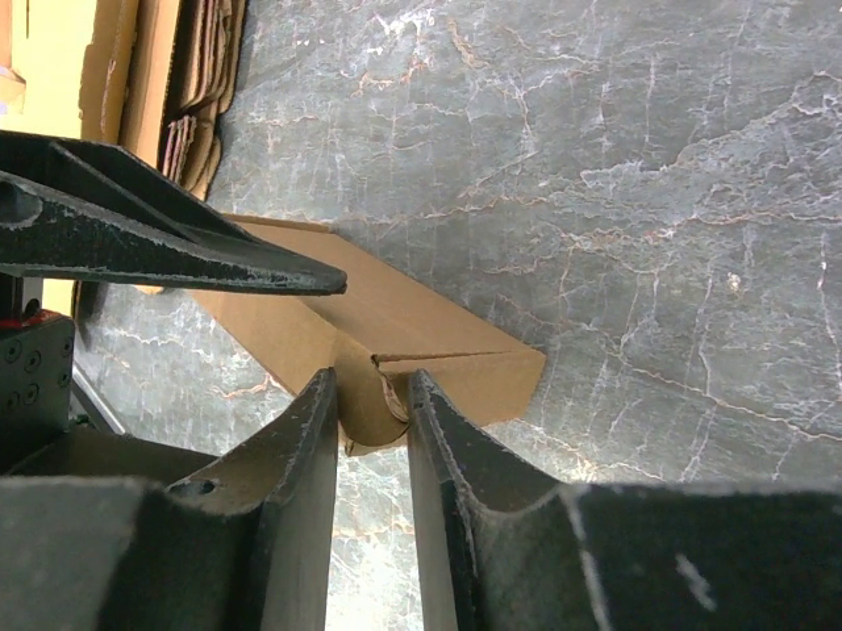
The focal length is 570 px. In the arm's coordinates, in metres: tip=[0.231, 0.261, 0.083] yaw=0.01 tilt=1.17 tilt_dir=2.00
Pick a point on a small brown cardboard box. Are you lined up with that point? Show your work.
Small brown cardboard box: pixel (387, 329)
Where the gripper would land if lowered vertically: (372, 381)
Error right in the picture ≈ -0.009 m, after correcting for the viewing angle (in raw pixels, the point is right of the landing spot)
Error up in the picture ≈ 0.015 m
Picture right, in the arm's axes = (cos(yaw), sin(yaw)) = (cos(0.01), sin(0.01)) = (1.000, 0.010)
Picture up, in the arm's axes = (-sin(yaw), cos(yaw)) = (-0.010, 1.000)
Move = error right × picture right + error up × picture up = -0.009 × (1.000, 0.010) + 0.015 × (-0.010, 1.000) = (-0.009, 0.015) m
New position = tip + move = (0.231, 0.261) + (-0.009, 0.015) = (0.222, 0.276) m
Length of the move = √((-0.009)² + 0.015²) = 0.017 m
Lined up (within 0.02 m)? 0.017 < 0.02, so yes
